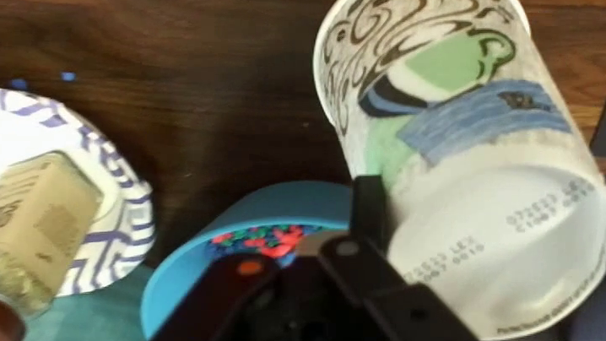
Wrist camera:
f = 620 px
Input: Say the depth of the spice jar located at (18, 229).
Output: 12.6 in
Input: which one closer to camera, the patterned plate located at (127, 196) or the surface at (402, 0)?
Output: The surface at (402, 0)
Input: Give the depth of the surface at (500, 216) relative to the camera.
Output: 5.9 in
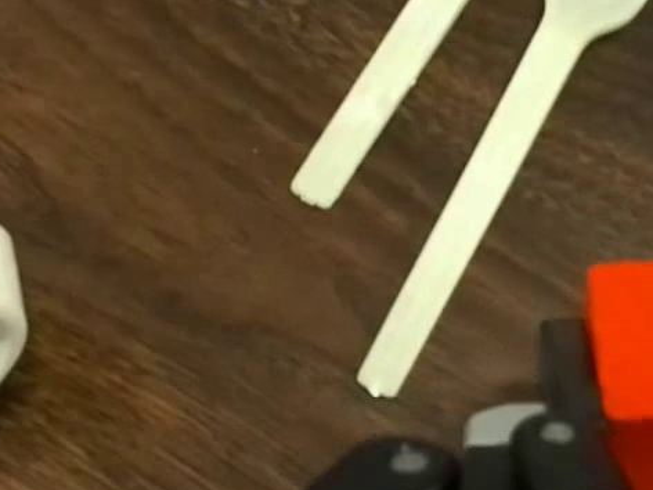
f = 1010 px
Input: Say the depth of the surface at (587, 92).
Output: 8.9 in
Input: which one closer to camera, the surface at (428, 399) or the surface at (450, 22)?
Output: The surface at (428, 399)
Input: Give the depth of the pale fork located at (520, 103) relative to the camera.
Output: 8.9 in
